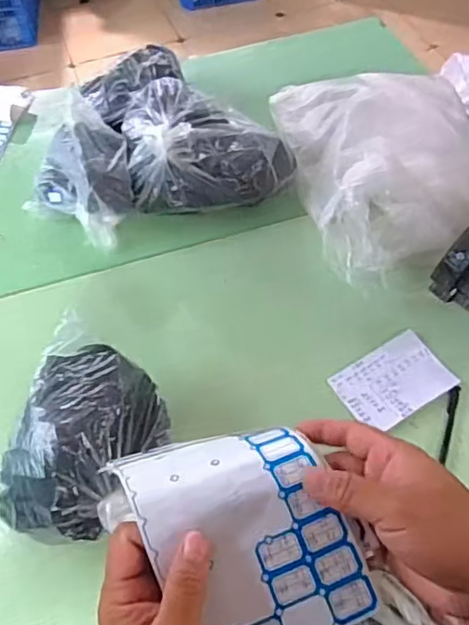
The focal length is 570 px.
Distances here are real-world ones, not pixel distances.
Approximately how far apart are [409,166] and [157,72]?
495 millimetres

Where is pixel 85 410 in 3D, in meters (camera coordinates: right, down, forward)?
(-0.170, 0.111, 0.652)

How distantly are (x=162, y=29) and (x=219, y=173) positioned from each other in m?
1.94

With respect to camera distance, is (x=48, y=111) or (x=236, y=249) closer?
(x=236, y=249)

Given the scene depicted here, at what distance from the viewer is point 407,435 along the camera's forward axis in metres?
0.79

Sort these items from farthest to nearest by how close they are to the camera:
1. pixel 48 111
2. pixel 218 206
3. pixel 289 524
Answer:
pixel 48 111, pixel 218 206, pixel 289 524

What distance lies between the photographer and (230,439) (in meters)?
0.41

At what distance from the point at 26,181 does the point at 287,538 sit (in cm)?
88.6

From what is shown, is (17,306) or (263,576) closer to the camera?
(263,576)

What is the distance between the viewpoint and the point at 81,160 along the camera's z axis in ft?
3.00

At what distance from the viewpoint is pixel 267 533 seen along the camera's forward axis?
36.3cm

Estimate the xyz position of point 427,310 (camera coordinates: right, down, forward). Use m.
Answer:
(0.286, -0.004, 0.868)

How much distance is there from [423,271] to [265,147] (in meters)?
0.33

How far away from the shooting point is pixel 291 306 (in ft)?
2.97

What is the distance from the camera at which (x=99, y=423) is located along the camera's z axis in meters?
0.66

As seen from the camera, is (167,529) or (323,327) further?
(323,327)

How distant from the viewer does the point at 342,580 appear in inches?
14.15

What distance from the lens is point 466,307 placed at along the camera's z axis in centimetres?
85.7

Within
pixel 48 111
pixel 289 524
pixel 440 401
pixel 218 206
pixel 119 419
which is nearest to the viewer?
pixel 289 524

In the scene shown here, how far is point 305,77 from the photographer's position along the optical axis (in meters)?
1.30

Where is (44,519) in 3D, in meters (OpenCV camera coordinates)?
(-0.205, 0.222, 0.623)

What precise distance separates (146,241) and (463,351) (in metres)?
0.54

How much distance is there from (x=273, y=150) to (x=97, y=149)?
29.5 cm
